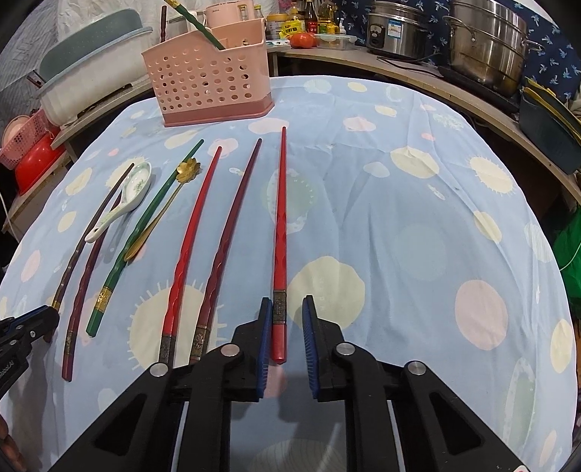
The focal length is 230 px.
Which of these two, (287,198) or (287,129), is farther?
(287,129)

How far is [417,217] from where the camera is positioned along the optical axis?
156 mm

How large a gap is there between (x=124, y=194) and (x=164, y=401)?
22.7cm

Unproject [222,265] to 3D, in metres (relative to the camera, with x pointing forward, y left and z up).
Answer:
(0.146, 0.044, -0.018)

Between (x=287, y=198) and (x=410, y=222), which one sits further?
(x=287, y=198)

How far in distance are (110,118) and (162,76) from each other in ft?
1.161

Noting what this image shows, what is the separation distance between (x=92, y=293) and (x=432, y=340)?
0.242 m

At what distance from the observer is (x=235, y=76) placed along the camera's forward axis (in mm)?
248

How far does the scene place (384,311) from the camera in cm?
11.9

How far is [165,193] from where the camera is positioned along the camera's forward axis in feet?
0.655

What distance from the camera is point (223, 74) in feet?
0.809

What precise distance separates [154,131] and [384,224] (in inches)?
14.67

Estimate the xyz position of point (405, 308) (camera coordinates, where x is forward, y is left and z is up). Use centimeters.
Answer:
(11.8, -6.6, -4.1)

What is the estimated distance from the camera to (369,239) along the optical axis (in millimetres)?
150

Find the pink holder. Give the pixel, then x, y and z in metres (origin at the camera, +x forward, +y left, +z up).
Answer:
[208, 89], at (0.264, 0.113, 0.205)

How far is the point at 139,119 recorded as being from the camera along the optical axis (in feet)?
1.207

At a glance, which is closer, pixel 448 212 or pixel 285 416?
pixel 285 416

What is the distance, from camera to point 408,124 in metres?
0.256

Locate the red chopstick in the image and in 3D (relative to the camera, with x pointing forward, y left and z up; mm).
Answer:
(280, 228), at (160, 7, 5)
